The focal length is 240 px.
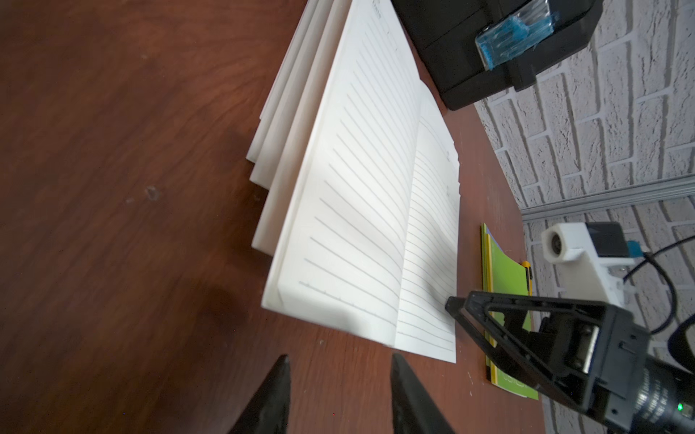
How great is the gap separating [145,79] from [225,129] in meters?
0.034

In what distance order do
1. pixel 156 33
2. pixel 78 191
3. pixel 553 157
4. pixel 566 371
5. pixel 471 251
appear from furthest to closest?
pixel 553 157, pixel 471 251, pixel 566 371, pixel 156 33, pixel 78 191

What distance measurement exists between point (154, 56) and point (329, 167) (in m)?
0.089

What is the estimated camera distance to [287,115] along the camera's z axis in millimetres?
138

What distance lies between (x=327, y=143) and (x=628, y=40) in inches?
27.56

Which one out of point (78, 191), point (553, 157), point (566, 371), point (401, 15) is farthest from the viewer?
point (553, 157)

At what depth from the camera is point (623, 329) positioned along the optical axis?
6.47 inches

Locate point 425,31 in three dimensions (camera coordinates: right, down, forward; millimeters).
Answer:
(110, -240, 323)

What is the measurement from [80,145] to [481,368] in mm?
419

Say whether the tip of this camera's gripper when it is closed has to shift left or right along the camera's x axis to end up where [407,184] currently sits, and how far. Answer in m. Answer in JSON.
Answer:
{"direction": "right", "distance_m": 0.050}

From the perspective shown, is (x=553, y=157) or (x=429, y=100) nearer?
(x=429, y=100)

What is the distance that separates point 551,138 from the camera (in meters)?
0.628

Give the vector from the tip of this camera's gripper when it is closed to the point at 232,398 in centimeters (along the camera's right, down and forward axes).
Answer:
(-4.8, 2.1, 1.0)

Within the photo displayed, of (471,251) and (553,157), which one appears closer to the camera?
(471,251)

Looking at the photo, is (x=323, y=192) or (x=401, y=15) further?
(x=401, y=15)

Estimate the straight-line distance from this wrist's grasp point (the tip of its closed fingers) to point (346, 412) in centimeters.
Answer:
8.0

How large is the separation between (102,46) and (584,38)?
0.445 m

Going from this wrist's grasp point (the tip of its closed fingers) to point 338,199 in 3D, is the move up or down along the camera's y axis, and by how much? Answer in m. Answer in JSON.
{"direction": "up", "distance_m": 0.061}

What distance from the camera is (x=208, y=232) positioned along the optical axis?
0.360 feet

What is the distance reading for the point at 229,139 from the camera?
0.124 metres

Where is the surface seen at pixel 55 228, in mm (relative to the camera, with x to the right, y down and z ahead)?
(-92, 1, 78)

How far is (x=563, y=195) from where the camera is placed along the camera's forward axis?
74.9cm

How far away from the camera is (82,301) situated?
79 millimetres

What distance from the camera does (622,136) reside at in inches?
22.87

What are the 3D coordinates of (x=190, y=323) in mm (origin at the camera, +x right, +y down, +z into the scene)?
(-62, 38, 99)

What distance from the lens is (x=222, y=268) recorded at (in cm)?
11.1

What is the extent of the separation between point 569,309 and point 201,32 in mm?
285
